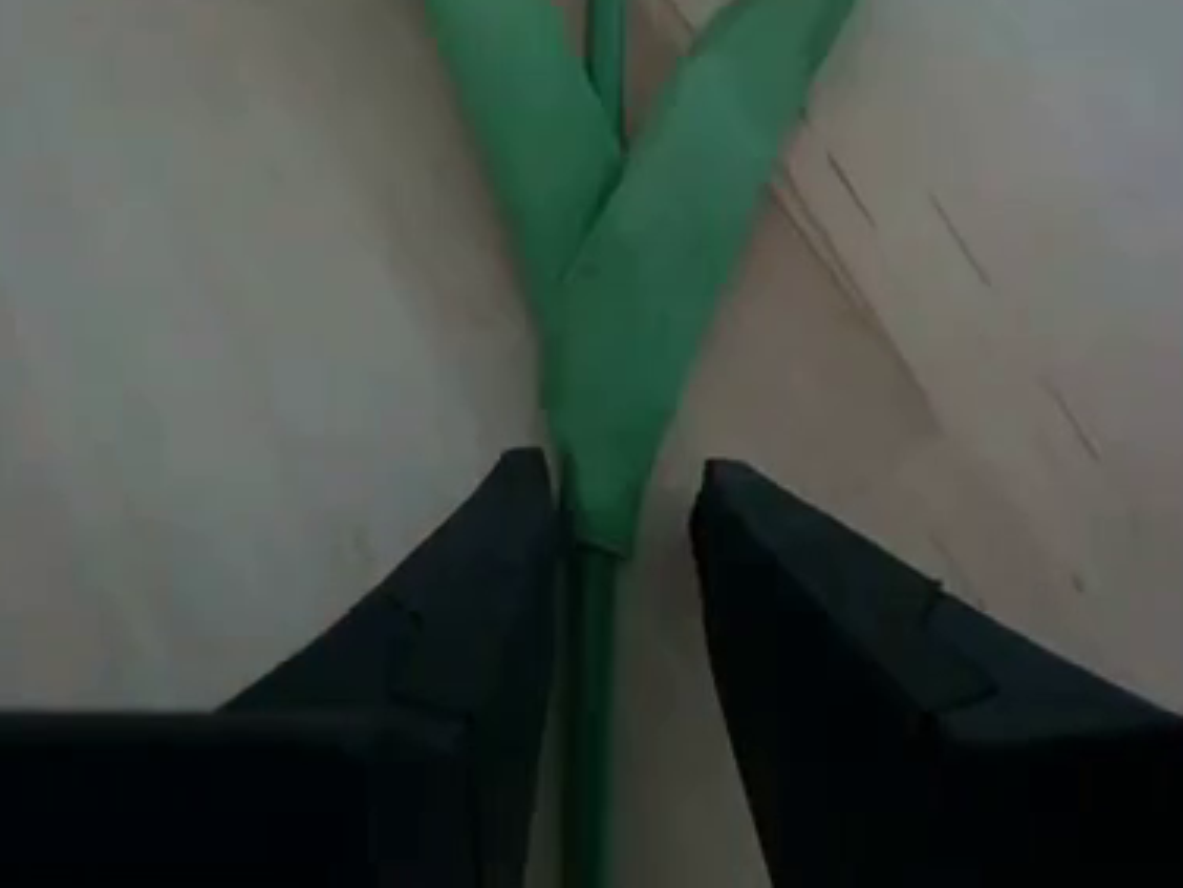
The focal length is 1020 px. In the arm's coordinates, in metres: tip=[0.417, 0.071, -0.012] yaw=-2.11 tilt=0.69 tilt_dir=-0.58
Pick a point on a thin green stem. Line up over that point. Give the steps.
Thin green stem: pixel (593, 669)
Going straight down, the gripper lands at: (632, 498)
Offset right in the image ≈ -0.004 m
Offset up in the image ≈ -0.018 m
Image right, in the arm's axes = (cos(yaw), sin(yaw)) = (cos(-2.11), sin(-2.11)) = (-0.513, -0.858)
Image up, in the arm's axes = (-sin(yaw), cos(yaw)) = (0.858, -0.513)
Move = offset right × image right + offset up × image up = -0.004 × (-0.513, -0.858) + (-0.018) × (0.858, -0.513) = (-0.013, 0.013) m
Goal = tip + move = (0.417, 0.071) + (-0.013, 0.013) = (0.404, 0.084) m
Distance to move = √((-0.013)² + 0.013²) = 0.018 m
Lined up already (within 0.02 m)? 0.018 < 0.02, so yes
